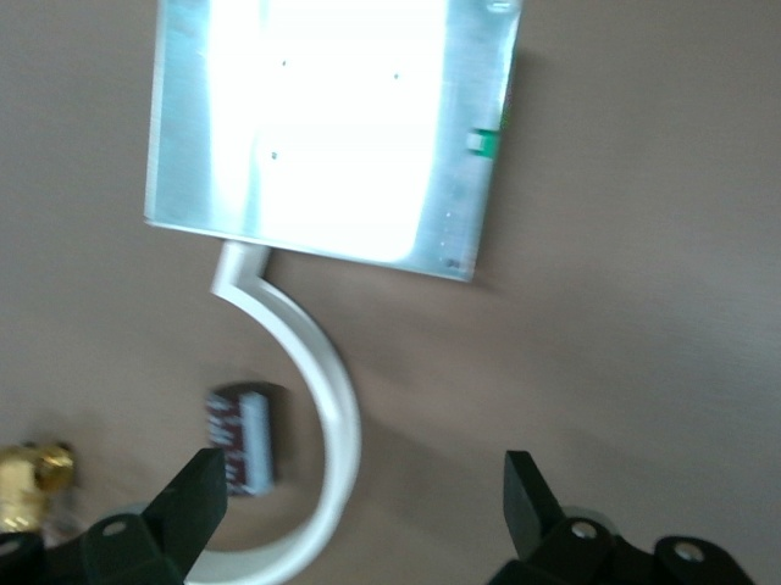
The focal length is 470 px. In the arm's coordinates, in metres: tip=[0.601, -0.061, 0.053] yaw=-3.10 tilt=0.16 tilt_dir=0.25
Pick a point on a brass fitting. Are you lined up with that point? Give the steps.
Brass fitting: at (35, 468)
Spot straight below the gripper: (393, 413)
Gap right in the image ≈ -0.186 m
Gap up in the image ≈ -0.033 m
Image right, in the arm's axes = (cos(yaw), sin(yaw)) = (cos(-3.10), sin(-3.10)) = (-0.999, -0.042)
Image up, in the arm's axes = (-sin(yaw), cos(yaw)) = (0.042, -0.999)
Move = gap right * image right + gap up * image up = -0.186 * (-0.999, -0.042) + (-0.033) * (0.042, -0.999) = (0.184, 0.041) m
Goal = tip + move = (0.601, -0.061) + (0.184, 0.041) = (0.785, -0.020) m
Length of the move = sqrt(0.184^2 + 0.041^2) = 0.189 m
Lined up (within 0.02 m)? 0.189 >= 0.02, so no
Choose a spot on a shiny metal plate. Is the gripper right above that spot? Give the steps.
Shiny metal plate: at (331, 122)
Spot straight below the gripper: (393, 413)
Gap right in the image ≈ -0.013 m
Gap up in the image ≈ 0.124 m
Image right, in the arm's axes = (cos(yaw), sin(yaw)) = (cos(-3.10), sin(-3.10)) = (-0.999, -0.042)
Image up, in the arm's axes = (-sin(yaw), cos(yaw)) = (0.042, -0.999)
Move = gap right * image right + gap up * image up = -0.013 * (-0.999, -0.042) + 0.124 * (0.042, -0.999) = (0.018, -0.123) m
Goal = tip + move = (0.601, -0.061) + (0.018, -0.123) = (0.619, -0.184) m
Length of the move = sqrt(0.018^2 + (-0.123)^2) = 0.124 m
Lined up (within 0.02 m)? 0.124 >= 0.02, so no
